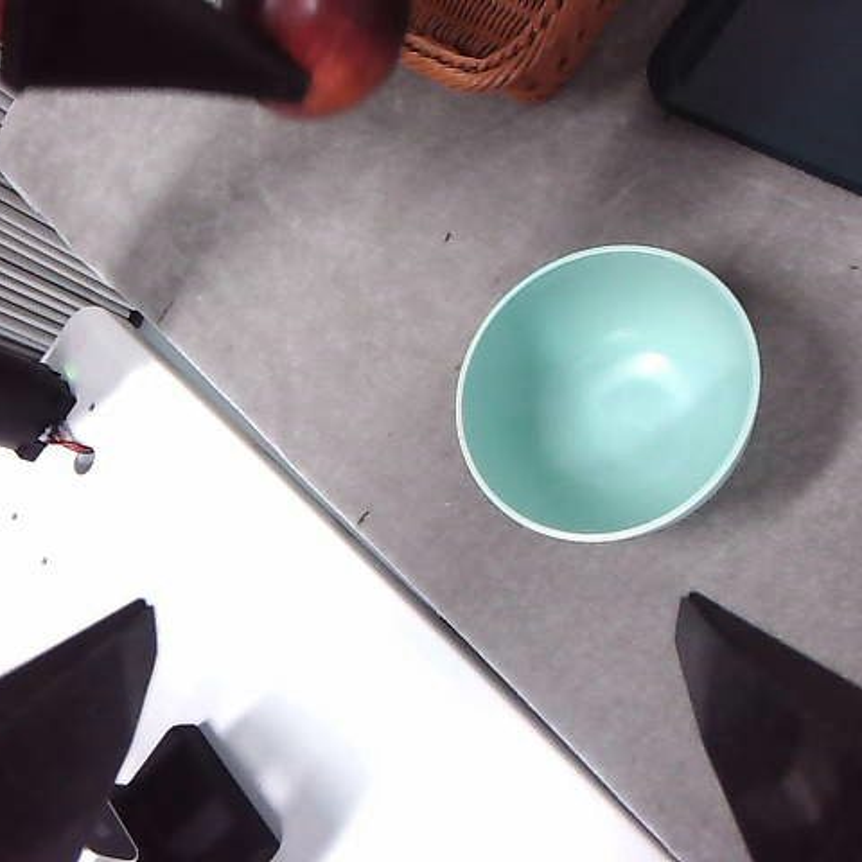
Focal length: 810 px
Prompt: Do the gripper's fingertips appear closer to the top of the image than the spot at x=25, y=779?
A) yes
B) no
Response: A

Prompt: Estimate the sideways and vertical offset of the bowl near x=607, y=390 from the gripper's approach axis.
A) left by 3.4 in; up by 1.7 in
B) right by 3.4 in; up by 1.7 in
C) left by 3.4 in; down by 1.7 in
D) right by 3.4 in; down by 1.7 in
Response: D

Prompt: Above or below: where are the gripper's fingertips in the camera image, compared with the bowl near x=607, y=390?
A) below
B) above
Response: A

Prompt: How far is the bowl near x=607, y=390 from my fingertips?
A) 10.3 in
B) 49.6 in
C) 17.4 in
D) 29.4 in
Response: A

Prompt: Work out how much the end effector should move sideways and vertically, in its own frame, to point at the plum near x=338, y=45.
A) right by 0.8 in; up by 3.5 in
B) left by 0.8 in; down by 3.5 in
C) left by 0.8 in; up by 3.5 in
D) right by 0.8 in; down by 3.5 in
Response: C

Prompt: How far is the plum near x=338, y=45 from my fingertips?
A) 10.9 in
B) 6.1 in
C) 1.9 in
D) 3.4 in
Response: B

